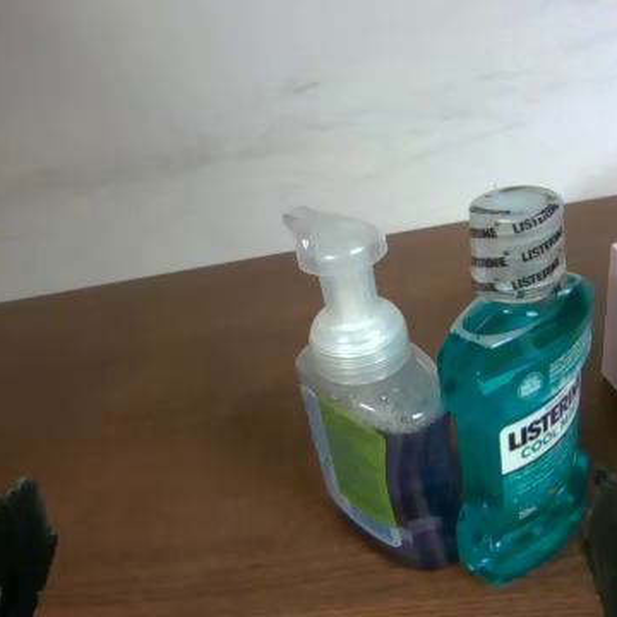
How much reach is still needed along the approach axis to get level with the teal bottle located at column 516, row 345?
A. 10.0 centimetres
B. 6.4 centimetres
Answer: A
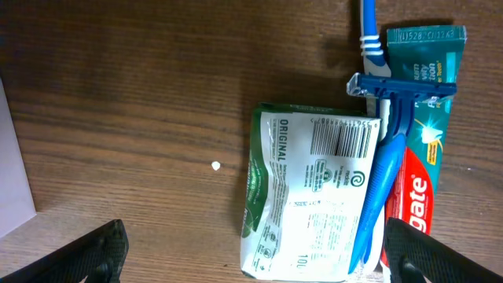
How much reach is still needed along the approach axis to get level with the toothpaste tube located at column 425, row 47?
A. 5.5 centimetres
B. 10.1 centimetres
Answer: A
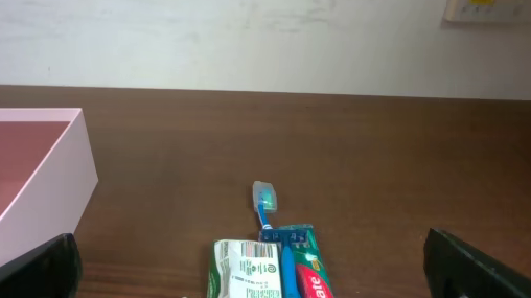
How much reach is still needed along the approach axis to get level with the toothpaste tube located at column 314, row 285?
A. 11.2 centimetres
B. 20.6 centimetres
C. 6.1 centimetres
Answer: A
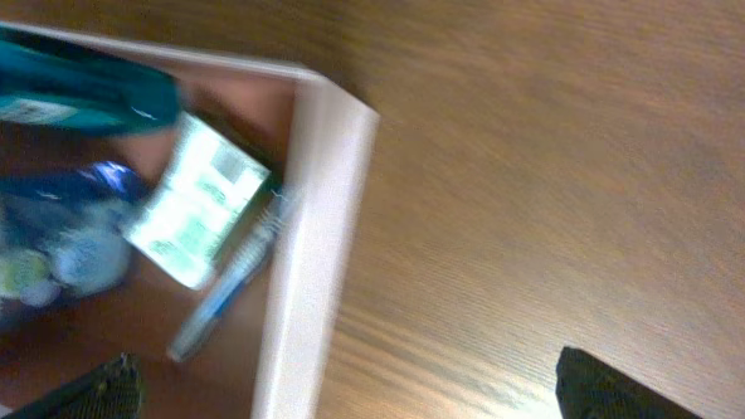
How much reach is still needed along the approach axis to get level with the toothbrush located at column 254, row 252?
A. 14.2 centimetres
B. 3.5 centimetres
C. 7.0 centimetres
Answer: A
